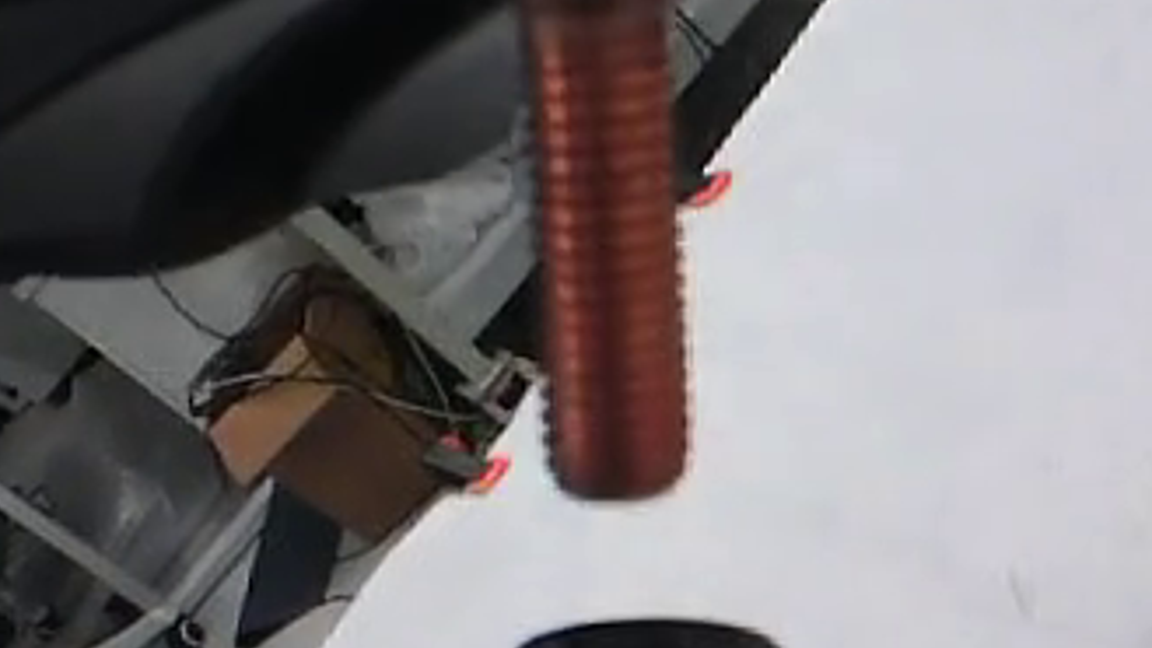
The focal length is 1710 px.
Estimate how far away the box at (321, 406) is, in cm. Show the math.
True size: about 27.7 cm
Edge pixels: (257, 368), (429, 470)
Apparent size = sqrt((429 - 257)^2 + (470 - 368)^2) = 200 px
Depth = focal length * true size / apparent size = 1710 * 27.7 / 200 = 236.8 cm
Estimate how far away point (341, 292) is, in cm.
244.1
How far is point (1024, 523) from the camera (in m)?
0.474
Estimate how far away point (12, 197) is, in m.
0.148
